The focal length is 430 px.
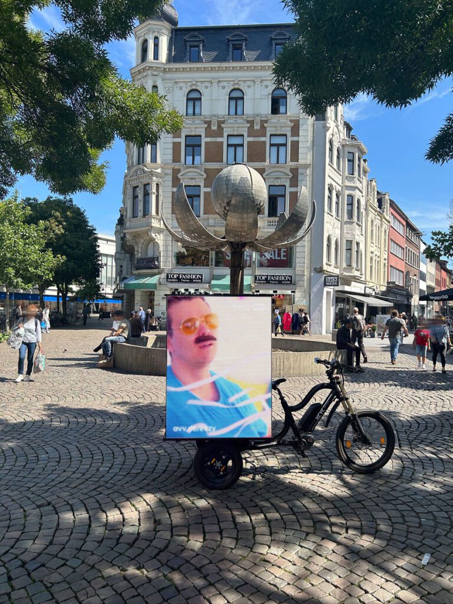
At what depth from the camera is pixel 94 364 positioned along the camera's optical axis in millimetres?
12602

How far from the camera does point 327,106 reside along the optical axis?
341 inches

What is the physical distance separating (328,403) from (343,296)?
31.3m

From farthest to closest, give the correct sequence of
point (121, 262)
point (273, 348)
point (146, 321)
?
point (121, 262) → point (146, 321) → point (273, 348)

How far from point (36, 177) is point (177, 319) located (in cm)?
712

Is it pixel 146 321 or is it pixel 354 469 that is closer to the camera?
pixel 354 469

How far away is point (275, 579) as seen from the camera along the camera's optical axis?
111 inches

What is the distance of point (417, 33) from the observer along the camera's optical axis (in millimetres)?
6664

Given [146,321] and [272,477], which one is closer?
[272,477]

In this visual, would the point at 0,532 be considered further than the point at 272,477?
No

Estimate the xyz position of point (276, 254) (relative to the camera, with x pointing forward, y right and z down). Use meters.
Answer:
(31.33, 3.63, -3.42)

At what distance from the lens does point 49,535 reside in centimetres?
333

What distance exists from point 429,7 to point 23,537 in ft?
26.4

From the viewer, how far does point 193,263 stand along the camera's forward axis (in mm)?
31609

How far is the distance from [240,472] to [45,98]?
7092mm

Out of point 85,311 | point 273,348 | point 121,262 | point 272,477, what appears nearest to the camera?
point 272,477

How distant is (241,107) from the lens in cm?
3164

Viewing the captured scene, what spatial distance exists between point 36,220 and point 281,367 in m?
33.6

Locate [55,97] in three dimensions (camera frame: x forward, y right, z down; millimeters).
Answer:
(7867, -3089, -3707)

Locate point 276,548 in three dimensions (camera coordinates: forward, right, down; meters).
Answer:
(3.18, 0.36, 1.80)

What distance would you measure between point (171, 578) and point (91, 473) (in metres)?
2.01

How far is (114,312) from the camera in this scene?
1243cm

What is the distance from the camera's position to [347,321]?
11.4 m
